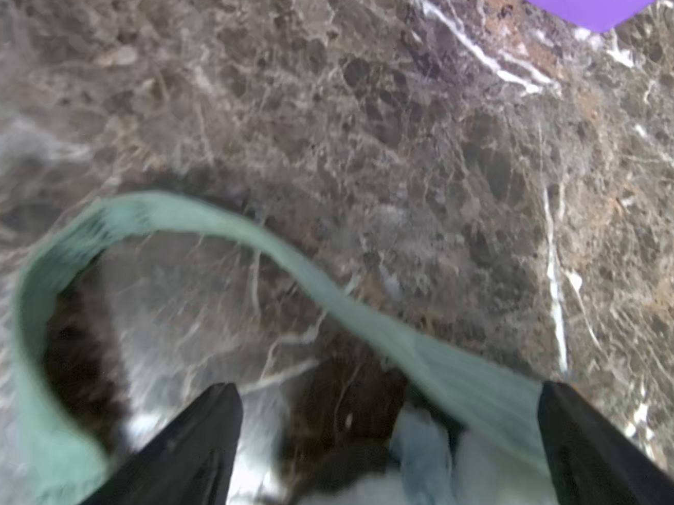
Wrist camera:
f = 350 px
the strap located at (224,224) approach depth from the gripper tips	1.7 in
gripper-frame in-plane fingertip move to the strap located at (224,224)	Left: 2.3 in and up: 1.0 in
